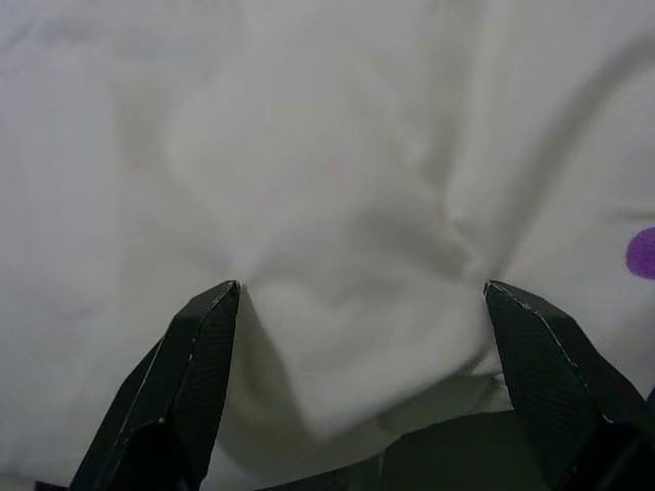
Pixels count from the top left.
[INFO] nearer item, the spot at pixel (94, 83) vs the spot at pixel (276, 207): spot at pixel (276, 207)
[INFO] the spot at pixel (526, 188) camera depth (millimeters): 106
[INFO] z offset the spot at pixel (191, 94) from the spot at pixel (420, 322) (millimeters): 20
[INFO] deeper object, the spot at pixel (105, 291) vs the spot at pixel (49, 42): spot at pixel (49, 42)
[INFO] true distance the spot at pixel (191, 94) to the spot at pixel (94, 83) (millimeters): 32
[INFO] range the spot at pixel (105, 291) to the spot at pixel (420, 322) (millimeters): 81
